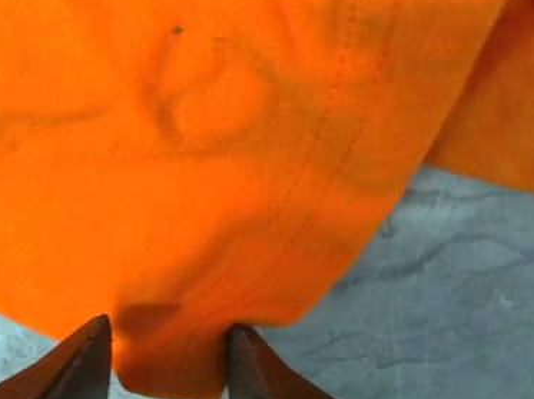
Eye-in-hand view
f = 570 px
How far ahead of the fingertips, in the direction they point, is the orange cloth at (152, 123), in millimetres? 20 mm
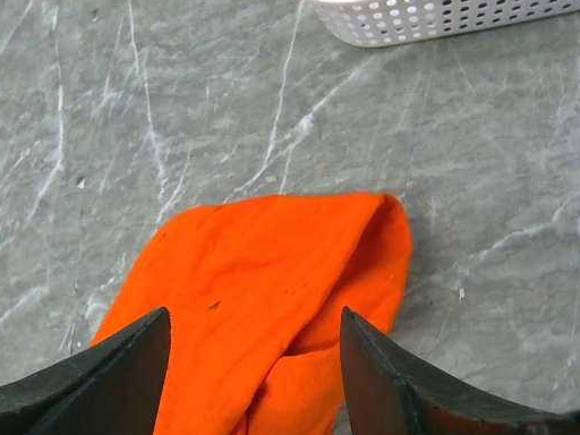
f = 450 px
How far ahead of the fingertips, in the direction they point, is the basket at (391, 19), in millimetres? 259 mm
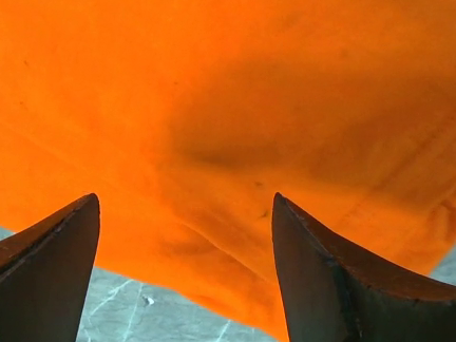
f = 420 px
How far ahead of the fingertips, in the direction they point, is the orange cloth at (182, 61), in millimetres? 48 mm
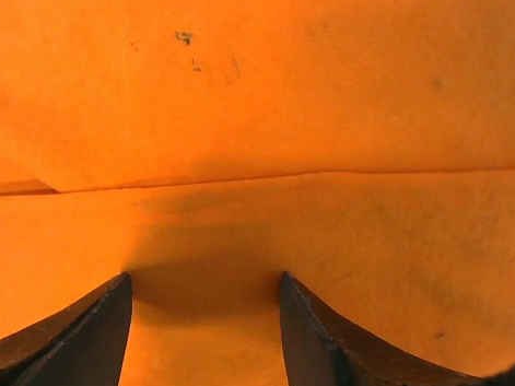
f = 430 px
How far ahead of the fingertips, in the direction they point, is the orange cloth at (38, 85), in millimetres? 38 mm
